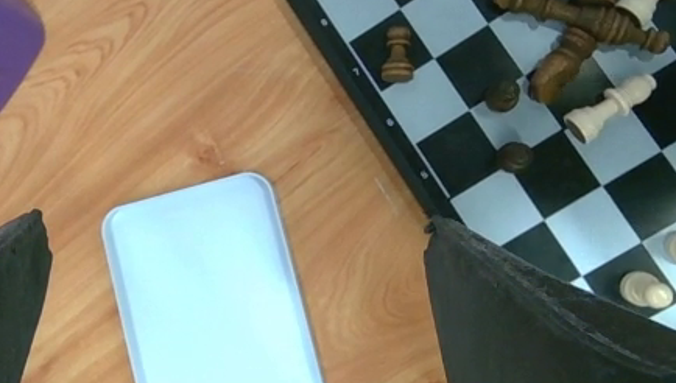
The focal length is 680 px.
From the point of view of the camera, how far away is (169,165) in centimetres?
37.6

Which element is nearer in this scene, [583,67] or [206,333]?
[583,67]

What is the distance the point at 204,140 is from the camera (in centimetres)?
37.4

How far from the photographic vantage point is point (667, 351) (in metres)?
0.087

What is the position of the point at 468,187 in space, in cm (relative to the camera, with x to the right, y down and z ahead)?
(6.3, -0.2, 35.0)

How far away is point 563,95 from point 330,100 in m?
0.116

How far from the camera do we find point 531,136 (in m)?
0.348

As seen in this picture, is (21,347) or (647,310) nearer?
(21,347)

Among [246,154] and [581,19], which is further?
[246,154]

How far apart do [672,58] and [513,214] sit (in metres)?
0.106

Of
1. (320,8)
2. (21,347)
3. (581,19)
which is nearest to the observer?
(21,347)

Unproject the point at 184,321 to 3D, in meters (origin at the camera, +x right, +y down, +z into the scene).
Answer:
(-0.086, 0.072, 0.370)

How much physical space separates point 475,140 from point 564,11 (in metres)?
0.074

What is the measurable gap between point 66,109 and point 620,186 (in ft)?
0.985

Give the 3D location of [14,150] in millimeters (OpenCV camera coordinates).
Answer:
(-194, -24, 381)

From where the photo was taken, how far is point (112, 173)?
14.86 inches

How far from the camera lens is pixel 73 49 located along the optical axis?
0.380 meters

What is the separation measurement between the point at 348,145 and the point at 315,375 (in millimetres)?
124

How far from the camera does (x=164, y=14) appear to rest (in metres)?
0.377

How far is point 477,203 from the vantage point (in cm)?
34.9

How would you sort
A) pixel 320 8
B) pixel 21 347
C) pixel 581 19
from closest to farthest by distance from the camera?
pixel 21 347 < pixel 581 19 < pixel 320 8

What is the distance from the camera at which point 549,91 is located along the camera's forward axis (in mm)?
334
